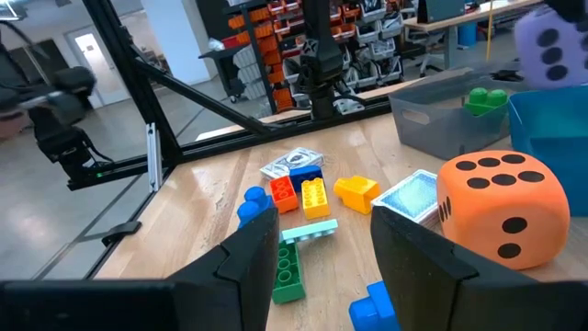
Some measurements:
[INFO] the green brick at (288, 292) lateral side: left
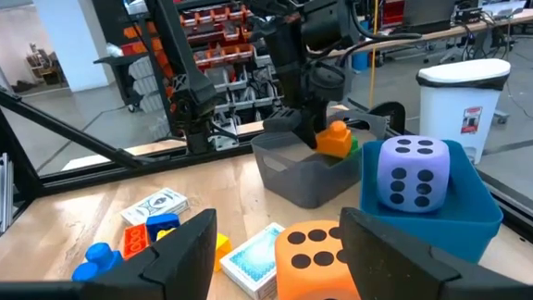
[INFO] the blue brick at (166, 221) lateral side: left
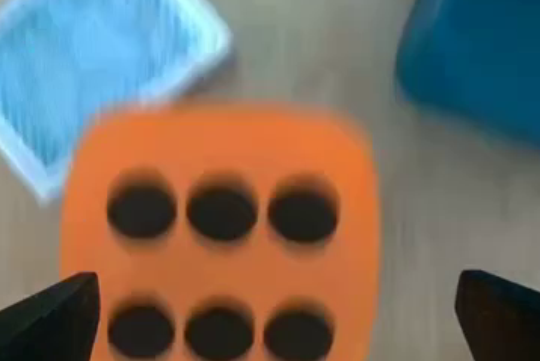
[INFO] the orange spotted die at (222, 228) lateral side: left
